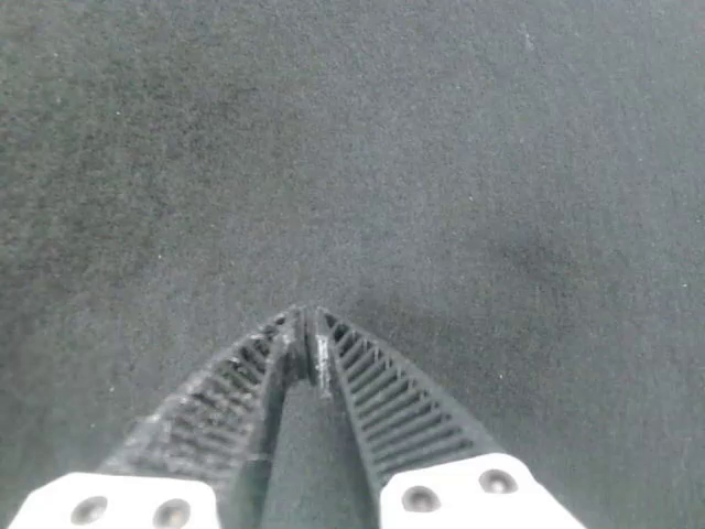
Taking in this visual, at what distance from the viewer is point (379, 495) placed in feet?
0.253

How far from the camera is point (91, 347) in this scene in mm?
153

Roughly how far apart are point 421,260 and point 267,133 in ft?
0.247

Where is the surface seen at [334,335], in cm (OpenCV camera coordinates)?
(-0.7, 1.8, 12.5)

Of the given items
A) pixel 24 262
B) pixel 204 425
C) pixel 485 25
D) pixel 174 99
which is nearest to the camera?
pixel 204 425

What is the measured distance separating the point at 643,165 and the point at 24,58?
0.254 m

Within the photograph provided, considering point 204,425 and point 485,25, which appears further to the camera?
point 485,25

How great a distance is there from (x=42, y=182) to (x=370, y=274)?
114 millimetres

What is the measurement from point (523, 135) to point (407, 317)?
0.100 m

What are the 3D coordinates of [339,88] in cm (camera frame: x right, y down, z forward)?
(-0.9, -7.1, 20.1)

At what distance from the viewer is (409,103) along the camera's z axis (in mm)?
207

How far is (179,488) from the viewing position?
74mm

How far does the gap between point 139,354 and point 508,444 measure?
12.8 centimetres

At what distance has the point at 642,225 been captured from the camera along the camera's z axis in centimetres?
21.8

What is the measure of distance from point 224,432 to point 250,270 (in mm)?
87

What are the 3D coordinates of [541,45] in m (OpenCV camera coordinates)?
(0.085, -0.103, 0.234)

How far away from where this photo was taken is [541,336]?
19.1 centimetres

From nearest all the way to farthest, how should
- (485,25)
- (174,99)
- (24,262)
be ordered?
(24,262) → (174,99) → (485,25)

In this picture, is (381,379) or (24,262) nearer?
(381,379)

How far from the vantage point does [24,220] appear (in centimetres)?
15.8

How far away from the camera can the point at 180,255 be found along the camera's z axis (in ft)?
0.548

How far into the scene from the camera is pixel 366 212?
188 millimetres
